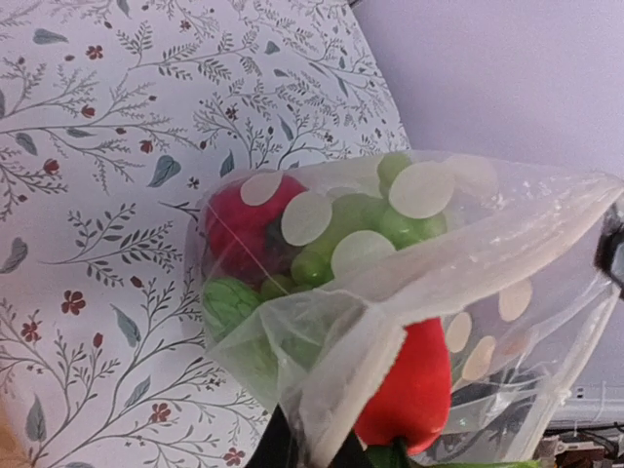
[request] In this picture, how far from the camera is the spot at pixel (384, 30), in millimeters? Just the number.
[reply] 585
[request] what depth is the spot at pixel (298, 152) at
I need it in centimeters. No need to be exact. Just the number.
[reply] 35
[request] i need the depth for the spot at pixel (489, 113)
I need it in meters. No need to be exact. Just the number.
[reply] 0.51
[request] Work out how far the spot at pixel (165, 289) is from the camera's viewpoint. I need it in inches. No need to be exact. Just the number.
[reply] 9
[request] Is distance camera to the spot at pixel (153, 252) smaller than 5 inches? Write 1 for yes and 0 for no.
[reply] 0
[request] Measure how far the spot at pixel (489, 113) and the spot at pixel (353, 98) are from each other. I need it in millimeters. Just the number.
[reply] 260
